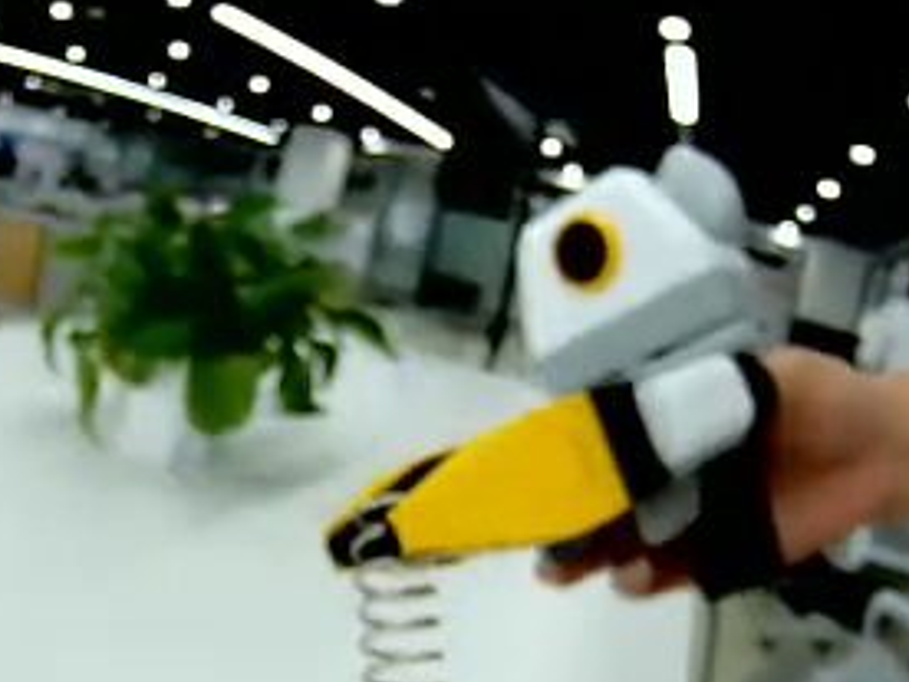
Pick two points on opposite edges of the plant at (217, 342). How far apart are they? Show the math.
Real span ≈ 21.3 cm
Endpoints: (217, 215), (217, 433)
Span in pixels = 433 − 215 = 218 px
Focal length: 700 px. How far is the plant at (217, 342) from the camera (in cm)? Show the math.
Depth = focal length × real span ÷ span in pixels = 700 × 21.3 ÷ 218 = 68.4 cm
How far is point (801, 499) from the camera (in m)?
0.216
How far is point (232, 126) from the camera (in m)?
5.613
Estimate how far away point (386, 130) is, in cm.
566.9
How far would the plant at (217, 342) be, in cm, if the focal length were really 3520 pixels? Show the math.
Depth = focal length × real span ÷ span in pixels = 3520 × 21.3 ÷ 218 = 343.9 cm
